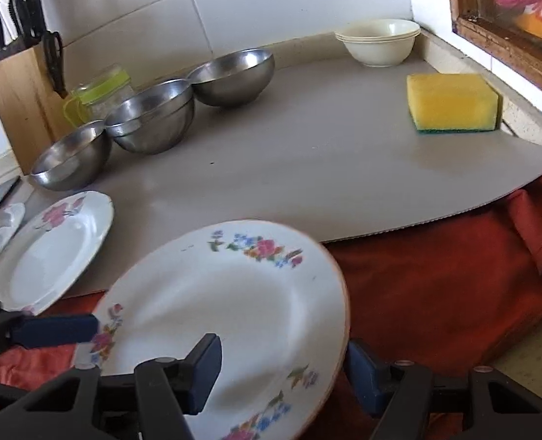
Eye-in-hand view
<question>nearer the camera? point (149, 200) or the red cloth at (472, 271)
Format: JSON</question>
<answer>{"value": "red cloth at (472, 271)"}</answer>
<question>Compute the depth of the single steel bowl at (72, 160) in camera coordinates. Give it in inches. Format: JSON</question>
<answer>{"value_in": 14.8}</answer>
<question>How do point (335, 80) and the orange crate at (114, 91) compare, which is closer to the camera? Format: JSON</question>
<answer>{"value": null}</answer>
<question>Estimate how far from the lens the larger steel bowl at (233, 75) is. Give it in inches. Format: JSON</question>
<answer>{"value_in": 16.0}</answer>
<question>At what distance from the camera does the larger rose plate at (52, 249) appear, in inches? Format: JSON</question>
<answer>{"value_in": 12.7}</answer>
